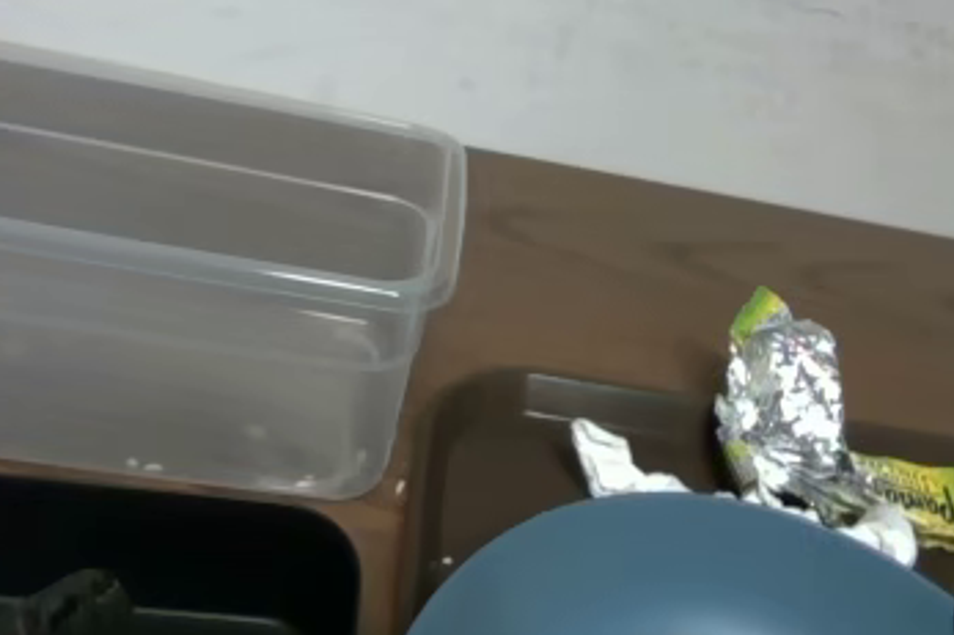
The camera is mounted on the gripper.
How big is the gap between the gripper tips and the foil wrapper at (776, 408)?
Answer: About 0.287 m.
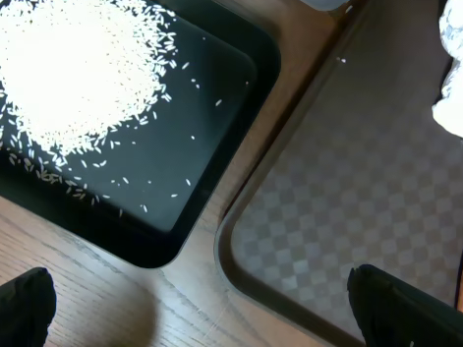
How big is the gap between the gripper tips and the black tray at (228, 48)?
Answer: About 0.200 m.
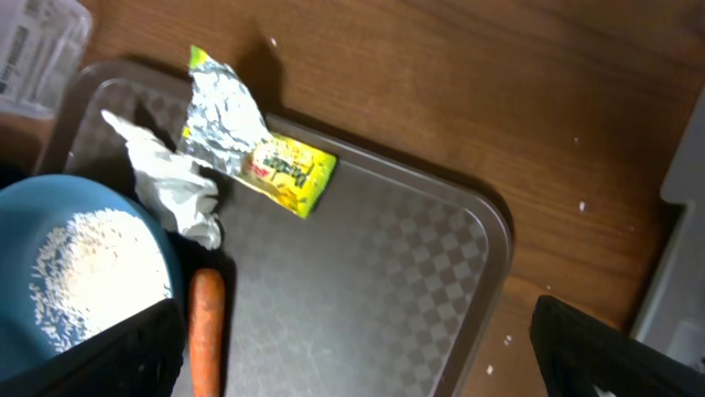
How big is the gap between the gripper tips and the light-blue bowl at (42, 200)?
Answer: About 0.333 m.
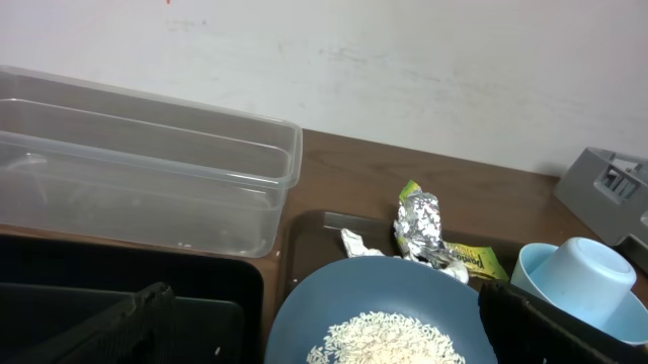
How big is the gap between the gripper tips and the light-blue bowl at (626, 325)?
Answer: About 0.365 m.
